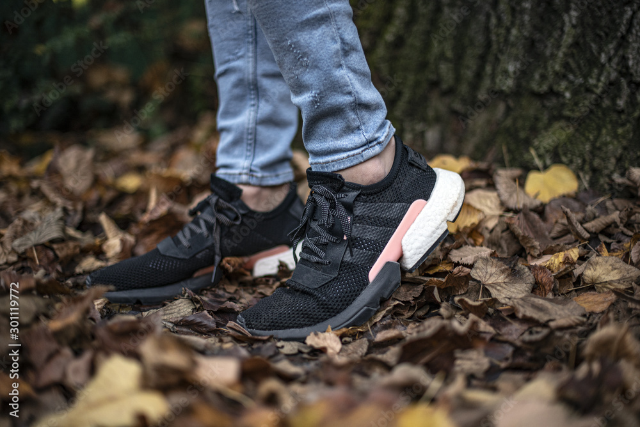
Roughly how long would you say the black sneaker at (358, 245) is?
264 mm.
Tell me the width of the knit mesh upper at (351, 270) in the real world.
107 mm.
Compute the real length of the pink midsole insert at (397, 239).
104 mm.
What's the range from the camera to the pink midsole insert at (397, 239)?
489 mm.
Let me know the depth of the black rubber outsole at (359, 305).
463 mm.
